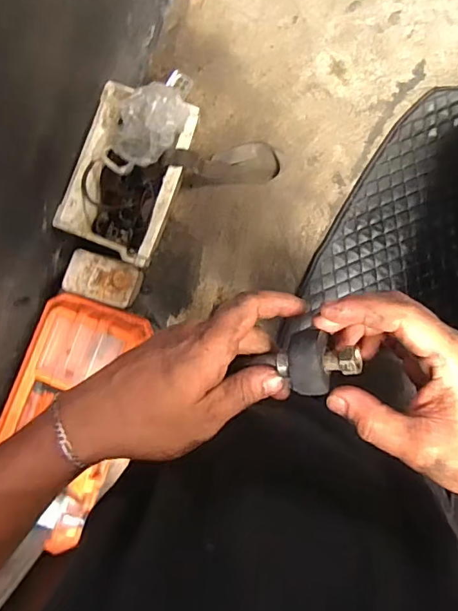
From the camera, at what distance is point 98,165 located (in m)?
1.204

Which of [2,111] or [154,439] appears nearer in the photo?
[154,439]

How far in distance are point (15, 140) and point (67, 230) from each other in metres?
0.348

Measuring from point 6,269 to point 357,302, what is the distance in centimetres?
95.5

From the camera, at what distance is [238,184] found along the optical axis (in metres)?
1.393

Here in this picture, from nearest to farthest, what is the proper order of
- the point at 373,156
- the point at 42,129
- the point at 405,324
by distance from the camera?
1. the point at 405,324
2. the point at 42,129
3. the point at 373,156

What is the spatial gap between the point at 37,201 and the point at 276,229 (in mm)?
674

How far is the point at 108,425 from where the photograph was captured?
28.6 centimetres

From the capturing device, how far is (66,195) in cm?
116.5

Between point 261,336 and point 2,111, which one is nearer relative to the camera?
point 261,336

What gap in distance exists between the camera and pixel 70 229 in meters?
1.213

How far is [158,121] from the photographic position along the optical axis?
3.529 ft

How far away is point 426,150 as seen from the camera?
1367mm

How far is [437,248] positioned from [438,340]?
1.234m

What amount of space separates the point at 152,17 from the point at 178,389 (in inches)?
54.51

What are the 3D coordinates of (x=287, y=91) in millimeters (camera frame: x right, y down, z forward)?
(186, -685, 1388)

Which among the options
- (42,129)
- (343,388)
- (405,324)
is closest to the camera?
(405,324)

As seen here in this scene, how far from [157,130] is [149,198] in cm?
19.2

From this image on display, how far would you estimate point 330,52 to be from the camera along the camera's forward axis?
1376mm

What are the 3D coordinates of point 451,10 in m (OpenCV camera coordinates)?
(0.731, -0.968, 1.369)

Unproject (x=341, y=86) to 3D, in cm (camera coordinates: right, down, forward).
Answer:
(35.6, -69.8, 137.3)

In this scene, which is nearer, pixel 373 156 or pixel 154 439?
pixel 154 439

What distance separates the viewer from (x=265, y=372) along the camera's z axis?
12.22 inches
